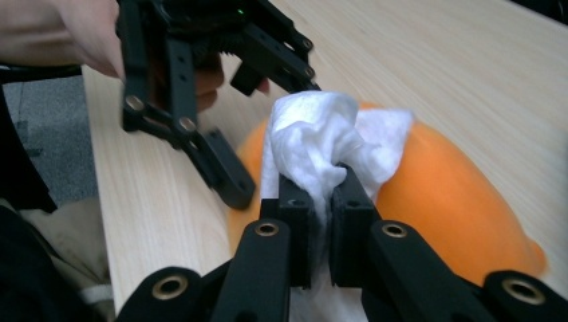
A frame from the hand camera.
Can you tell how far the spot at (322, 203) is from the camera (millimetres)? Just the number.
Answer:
83
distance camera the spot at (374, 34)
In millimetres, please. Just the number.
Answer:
387
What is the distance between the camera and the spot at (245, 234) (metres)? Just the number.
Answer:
0.067
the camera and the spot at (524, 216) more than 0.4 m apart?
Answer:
No
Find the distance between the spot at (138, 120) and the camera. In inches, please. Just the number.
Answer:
4.8
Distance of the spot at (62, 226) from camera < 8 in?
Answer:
No
